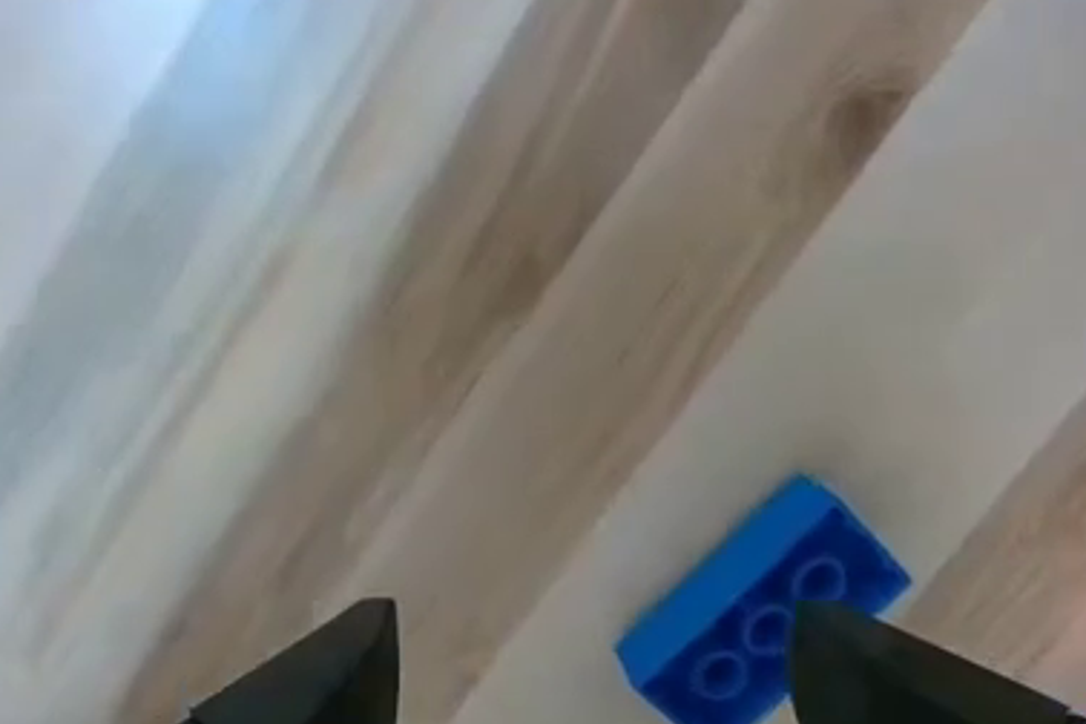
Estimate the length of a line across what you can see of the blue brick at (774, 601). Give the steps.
Actual span ≈ 6.4 cm
Opposite edges: (659, 711), (859, 521)
Span in the image = √((859 − 659)² + (711 − 521)²) = 276 px
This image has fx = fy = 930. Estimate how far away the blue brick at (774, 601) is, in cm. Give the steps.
Depth = focal length × actual span ÷ span in the image = 930 × 6.4 ÷ 276 = 21.6 cm
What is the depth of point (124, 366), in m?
0.196
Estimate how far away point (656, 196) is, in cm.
20.0
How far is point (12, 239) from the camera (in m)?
0.184
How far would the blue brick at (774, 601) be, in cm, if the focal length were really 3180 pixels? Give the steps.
Depth = focal length × actual span ÷ span in the image = 3180 × 6.4 ÷ 276 = 73.7 cm
